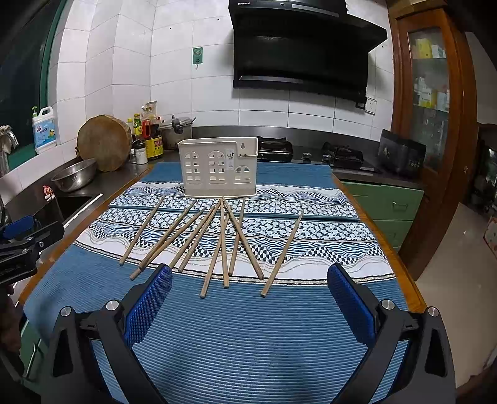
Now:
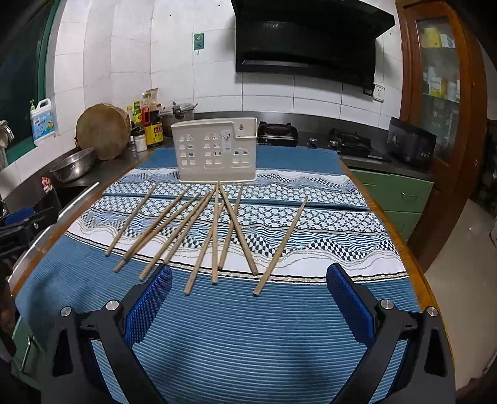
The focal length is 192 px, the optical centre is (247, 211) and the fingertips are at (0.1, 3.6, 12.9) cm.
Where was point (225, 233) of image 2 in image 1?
[232, 244]
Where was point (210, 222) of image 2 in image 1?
[217, 233]
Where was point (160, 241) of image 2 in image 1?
[172, 251]
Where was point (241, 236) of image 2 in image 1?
[247, 245]
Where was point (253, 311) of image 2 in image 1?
[262, 309]
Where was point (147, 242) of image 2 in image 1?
[160, 252]
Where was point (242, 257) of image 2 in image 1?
[248, 264]
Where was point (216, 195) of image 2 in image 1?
[222, 210]
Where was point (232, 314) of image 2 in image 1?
[244, 312]
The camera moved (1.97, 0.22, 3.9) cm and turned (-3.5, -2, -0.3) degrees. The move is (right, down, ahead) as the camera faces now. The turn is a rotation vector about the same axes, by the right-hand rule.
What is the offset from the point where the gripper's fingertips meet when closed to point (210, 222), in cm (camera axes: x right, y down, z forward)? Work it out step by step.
Same point in image 1: (217, 233)
Lens distortion: small
With the camera's turn undone = (217, 233) rotated by (3.5, 2, 0.3) degrees = (224, 221)
Shift in x = 224 − 210 = 14 px
Pixels from centre = 224 − 247 = -23 px
Depth = (focal length × move right − pixels from centre × move ahead) ÷ shift = (192 × 1.97 − (-23) × 3.9) ÷ 14 = (378.24 − (-89.7)) ÷ 14 = 467.94 ÷ 14 = 33.4 cm
Right of the camera ≈ -6.6 cm
Down from the camera ≈ 1.9 cm
Offset = (right, down, depth) − fingertips = (-6.6, 1.9, 33.4) − (0.1, 3.6, 12.9) = (-6.7, -1.7, 20.5) cm
Between the fingers? no
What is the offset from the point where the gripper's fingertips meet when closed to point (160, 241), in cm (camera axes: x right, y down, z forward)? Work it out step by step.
Same point in image 1: (172, 251)
Lens distortion: too large to triangulate
Depth by eye ≈ 28.7 cm
Right of the camera ≈ -14.2 cm
Down from the camera ≈ 4.8 cm
Offset = (right, down, depth) − fingertips = (-14.2, 4.8, 28.7) − (0.1, 3.6, 12.9) = (-14.3, 1.2, 15.8) cm
Between the fingers? no
